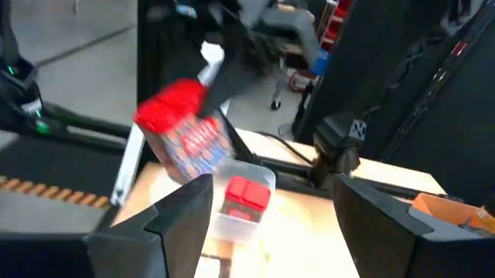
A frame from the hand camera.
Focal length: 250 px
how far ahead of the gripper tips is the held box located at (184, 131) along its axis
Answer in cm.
9.9 centimetres.

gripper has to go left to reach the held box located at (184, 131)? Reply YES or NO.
YES.

